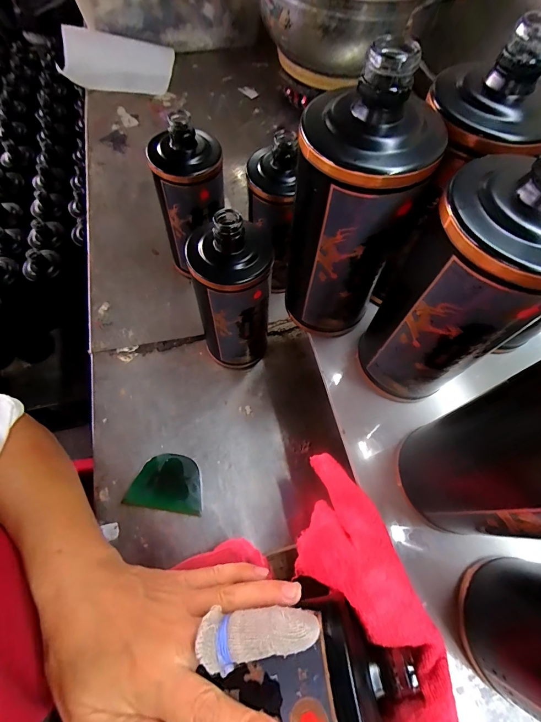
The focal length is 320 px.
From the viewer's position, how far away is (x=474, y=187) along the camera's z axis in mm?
154

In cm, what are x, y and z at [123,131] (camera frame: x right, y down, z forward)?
(-28.5, -44.3, 62.0)

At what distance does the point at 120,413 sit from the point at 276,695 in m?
0.30

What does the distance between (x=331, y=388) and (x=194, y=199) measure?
0.893 feet

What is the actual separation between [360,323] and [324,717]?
0.27 metres

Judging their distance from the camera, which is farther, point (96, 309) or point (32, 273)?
point (32, 273)

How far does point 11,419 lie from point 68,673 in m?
0.20

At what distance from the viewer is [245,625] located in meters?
0.18

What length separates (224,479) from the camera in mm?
360

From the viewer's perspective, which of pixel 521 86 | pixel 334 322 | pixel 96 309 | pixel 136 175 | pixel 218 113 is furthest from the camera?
pixel 218 113

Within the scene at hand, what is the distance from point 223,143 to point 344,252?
2.034ft

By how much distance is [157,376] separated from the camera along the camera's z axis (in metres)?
0.41

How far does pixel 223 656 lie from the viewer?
179 mm

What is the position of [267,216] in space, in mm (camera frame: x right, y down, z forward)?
(-3, -163, 364)

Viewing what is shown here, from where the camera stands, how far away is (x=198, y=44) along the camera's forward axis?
758mm

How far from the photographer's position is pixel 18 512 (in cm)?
24.7

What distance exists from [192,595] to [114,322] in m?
0.34

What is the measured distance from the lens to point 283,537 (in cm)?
33.6

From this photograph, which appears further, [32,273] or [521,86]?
[32,273]

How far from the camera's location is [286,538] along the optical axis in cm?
33.5

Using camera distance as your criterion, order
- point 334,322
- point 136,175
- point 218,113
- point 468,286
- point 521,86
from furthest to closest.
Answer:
point 218,113
point 136,175
point 334,322
point 521,86
point 468,286

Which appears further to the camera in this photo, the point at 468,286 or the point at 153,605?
the point at 153,605

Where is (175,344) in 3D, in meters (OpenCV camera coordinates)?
(-0.128, -0.022, 0.433)
